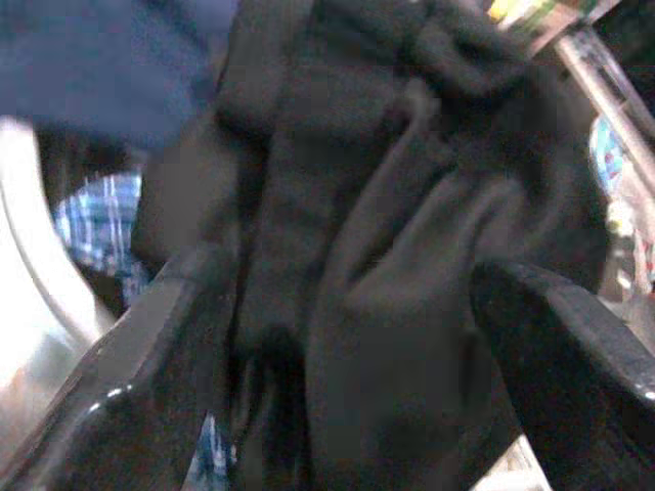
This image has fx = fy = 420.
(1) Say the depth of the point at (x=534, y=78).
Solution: 0.183 m
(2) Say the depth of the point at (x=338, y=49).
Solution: 0.193 m
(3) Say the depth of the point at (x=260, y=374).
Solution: 0.162 m
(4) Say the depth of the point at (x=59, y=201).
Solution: 0.196 m
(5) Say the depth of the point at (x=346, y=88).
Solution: 0.182 m
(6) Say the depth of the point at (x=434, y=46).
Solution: 0.190 m
